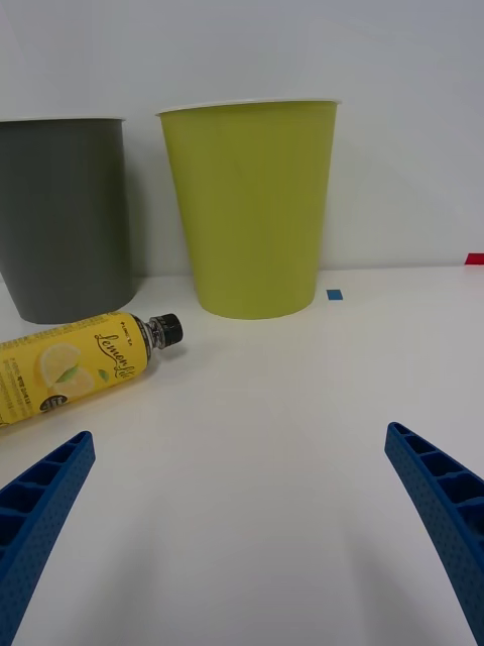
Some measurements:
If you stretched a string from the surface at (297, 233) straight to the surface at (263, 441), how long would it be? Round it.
25 centimetres or so.
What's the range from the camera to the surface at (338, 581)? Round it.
About 19 centimetres from the camera.
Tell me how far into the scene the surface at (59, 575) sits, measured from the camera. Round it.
Around 21 centimetres.
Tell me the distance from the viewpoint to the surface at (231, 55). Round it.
Maybe 50 centimetres.
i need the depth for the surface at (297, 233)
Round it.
About 44 centimetres.
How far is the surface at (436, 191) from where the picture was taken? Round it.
About 57 centimetres.
